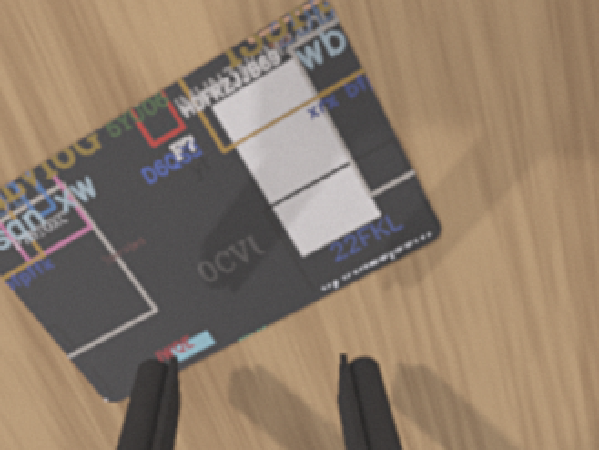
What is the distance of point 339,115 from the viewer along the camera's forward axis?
0.13 metres

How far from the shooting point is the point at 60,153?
0.13m

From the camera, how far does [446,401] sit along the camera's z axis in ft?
0.50

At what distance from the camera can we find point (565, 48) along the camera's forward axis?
12.5 cm

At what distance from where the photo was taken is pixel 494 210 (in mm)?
135

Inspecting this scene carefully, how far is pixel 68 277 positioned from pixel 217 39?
0.192ft

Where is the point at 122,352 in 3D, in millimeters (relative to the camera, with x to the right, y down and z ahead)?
(-40, 29, 143)

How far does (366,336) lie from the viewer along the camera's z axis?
0.14 meters

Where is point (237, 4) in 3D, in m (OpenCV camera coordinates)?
(-0.011, -0.040, 0.120)

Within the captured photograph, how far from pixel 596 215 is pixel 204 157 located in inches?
3.22

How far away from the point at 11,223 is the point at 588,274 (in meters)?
0.12

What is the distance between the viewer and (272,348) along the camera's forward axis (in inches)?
5.72

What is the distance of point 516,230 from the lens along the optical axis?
0.14 meters

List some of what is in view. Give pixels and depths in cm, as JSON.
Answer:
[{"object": "card", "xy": [210, 206], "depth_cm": 13.2}]
